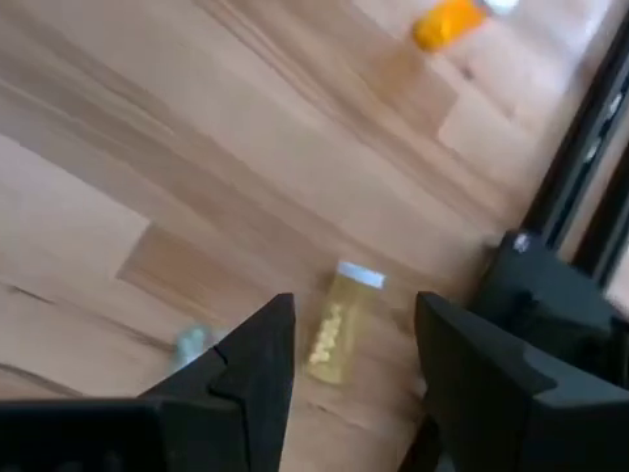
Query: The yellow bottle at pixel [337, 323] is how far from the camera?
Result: ~10.0 inches
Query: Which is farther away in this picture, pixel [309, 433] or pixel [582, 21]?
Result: pixel [582, 21]
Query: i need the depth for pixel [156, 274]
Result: ~8.6 inches
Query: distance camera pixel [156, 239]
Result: ~8.5 inches
